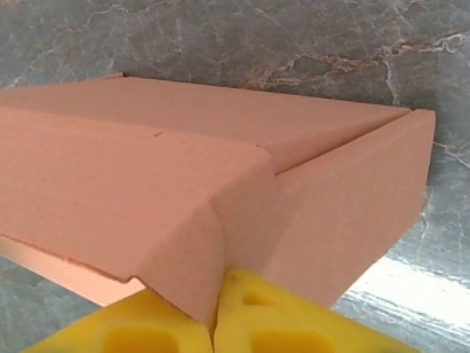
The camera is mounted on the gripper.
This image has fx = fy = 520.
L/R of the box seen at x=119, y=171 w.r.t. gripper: Left
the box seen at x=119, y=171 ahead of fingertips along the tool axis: 1.0 cm
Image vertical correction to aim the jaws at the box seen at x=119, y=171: Up
